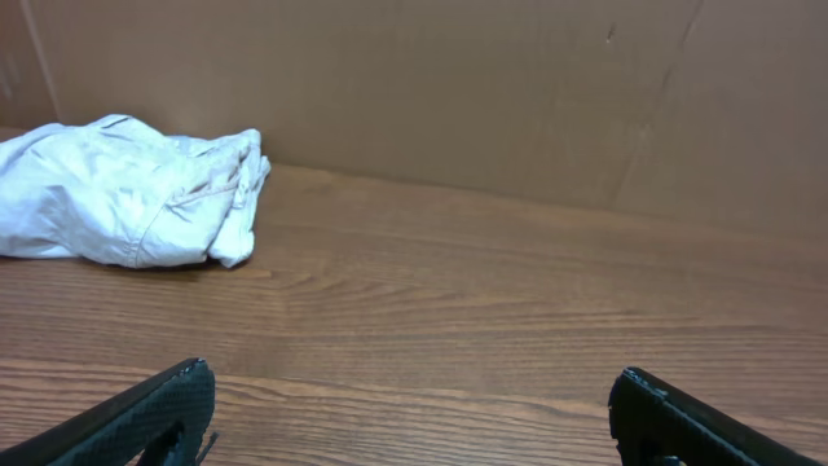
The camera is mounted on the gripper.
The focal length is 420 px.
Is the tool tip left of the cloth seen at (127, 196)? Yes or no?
No.
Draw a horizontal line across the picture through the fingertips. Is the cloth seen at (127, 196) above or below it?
Above.
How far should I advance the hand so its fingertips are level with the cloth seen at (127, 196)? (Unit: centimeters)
27.4 centimeters.
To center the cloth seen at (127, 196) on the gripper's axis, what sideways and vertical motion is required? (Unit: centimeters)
Left: 25.4 centimeters, then down: 5.9 centimeters.
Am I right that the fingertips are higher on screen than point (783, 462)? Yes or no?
Yes.
